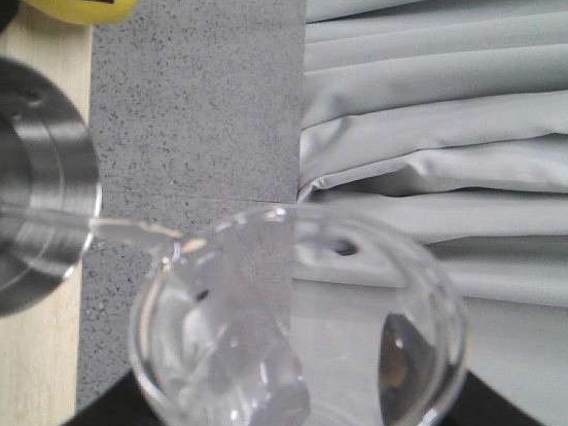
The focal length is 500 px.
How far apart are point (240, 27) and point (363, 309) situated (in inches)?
13.77

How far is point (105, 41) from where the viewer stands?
0.988ft

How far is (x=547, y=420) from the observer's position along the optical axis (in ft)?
1.553

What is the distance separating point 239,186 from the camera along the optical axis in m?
0.450

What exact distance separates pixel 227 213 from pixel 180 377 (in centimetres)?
35.0

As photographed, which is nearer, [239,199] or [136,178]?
[136,178]

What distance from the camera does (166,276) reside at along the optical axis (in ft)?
0.281

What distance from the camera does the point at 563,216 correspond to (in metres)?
0.445

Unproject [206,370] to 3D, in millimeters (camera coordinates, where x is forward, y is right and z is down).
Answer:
(91, -14, 28)

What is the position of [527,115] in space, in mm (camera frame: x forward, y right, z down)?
(455, 221, -88)

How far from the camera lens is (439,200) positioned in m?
0.498

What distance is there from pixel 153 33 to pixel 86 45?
3.23 inches

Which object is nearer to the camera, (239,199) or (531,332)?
(239,199)

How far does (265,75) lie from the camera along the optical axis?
488 mm

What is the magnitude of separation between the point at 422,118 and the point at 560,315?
23.8 centimetres

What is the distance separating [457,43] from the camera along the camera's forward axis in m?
0.493

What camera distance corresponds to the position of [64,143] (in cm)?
10.8

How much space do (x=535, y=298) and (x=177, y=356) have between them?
17.82 inches

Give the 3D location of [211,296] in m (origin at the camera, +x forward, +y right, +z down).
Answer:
(0.096, -0.014, 0.016)

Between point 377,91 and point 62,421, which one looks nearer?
point 62,421

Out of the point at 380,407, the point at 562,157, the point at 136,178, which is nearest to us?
the point at 380,407

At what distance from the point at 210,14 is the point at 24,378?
0.941ft

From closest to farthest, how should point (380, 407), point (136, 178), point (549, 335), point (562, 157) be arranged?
point (380, 407), point (136, 178), point (562, 157), point (549, 335)
